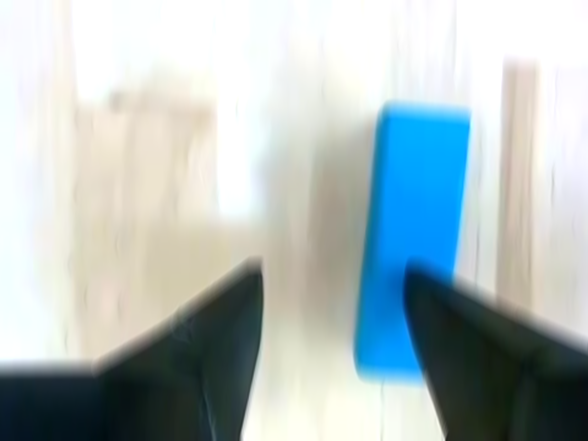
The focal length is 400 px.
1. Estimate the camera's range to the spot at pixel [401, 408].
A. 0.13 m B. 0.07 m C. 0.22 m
A
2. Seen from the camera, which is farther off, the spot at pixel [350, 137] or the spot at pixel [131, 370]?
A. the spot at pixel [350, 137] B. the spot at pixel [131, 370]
A
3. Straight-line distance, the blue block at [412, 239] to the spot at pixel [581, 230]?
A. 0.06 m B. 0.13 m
A
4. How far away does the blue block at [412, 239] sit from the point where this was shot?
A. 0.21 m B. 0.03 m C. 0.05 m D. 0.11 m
D
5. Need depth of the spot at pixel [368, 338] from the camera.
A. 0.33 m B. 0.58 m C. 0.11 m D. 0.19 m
C
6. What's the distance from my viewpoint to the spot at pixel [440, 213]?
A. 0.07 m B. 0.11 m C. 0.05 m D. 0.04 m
B
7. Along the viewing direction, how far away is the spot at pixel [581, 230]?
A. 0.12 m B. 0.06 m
A
